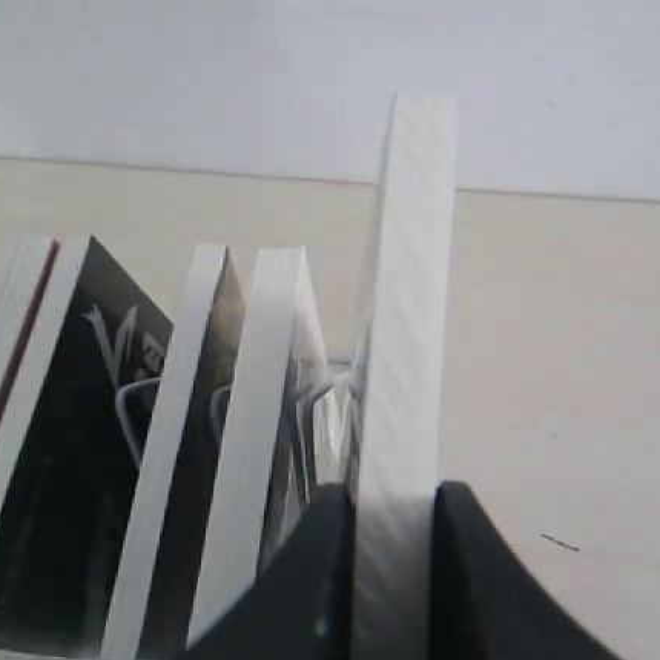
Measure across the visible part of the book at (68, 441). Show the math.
Actual size ≈ 14.4 cm
Endpoints: (10, 649), (119, 265)
Size in the image = √((119 - 10)² + (649 - 265)²) = 399 px
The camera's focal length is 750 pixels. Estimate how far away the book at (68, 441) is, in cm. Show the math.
Depth = focal length · actual size / size in the image = 750 · 14.4 / 399 = 27.1 cm
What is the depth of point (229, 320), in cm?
29.5
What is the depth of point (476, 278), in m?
0.50
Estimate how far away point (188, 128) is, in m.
0.52
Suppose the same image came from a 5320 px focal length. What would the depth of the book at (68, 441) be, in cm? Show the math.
Depth = focal length · actual size / size in the image = 5320 · 14.4 / 399 = 192.0 cm
